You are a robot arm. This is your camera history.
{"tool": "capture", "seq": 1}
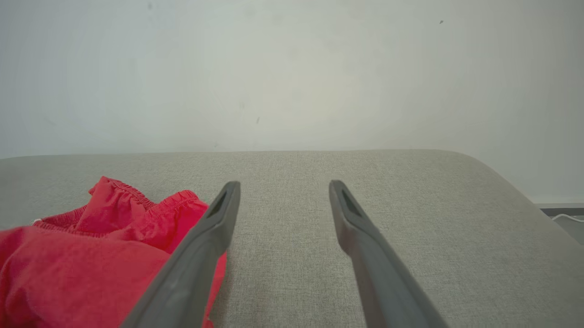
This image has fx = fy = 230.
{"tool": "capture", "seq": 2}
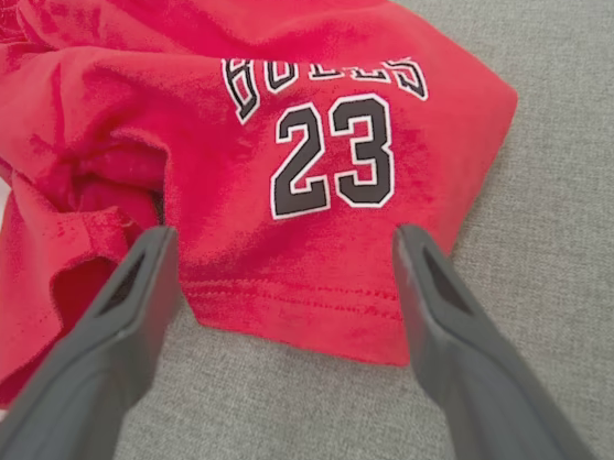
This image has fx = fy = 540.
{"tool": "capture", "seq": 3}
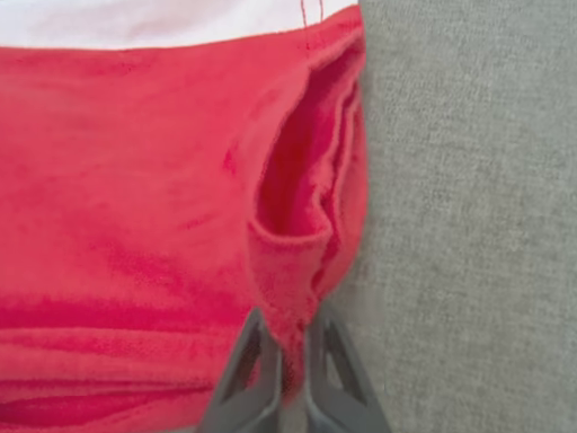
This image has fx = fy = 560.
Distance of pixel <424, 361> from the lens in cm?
11.7
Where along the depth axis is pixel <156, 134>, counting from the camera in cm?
15.1
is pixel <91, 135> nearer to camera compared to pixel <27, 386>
nope
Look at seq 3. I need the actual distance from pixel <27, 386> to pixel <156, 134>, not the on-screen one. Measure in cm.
7.0
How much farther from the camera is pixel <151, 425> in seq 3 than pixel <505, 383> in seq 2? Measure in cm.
4.0
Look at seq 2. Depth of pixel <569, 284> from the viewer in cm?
16.1
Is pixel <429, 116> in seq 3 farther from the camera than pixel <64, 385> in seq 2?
yep
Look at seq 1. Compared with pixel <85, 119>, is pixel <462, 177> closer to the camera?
yep
